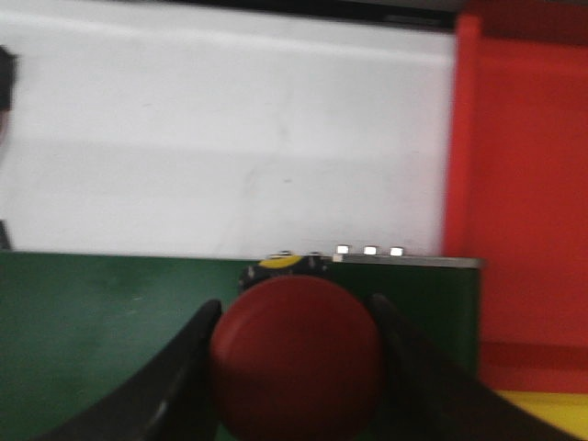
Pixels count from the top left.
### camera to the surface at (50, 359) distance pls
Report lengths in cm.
About 21.2 cm

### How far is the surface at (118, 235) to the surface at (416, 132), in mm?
About 210 mm

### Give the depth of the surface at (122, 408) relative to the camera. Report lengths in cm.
About 6.9 cm

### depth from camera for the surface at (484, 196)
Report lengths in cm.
About 30.5 cm

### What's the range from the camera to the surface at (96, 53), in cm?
About 30.7 cm

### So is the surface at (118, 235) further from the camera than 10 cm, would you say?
Yes

